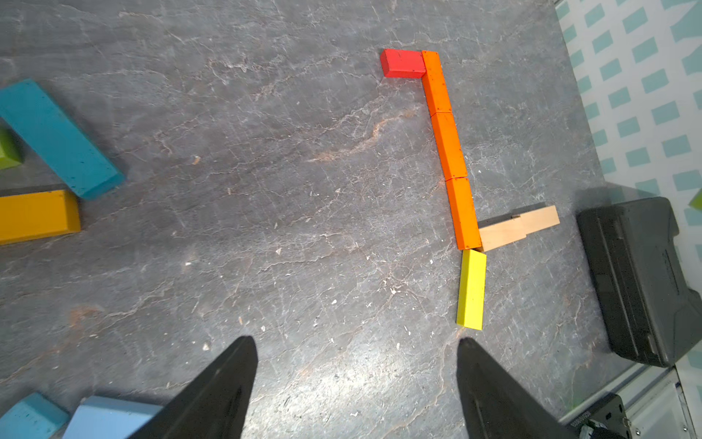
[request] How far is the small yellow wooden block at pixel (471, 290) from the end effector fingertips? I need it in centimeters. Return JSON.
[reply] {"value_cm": 26.1}
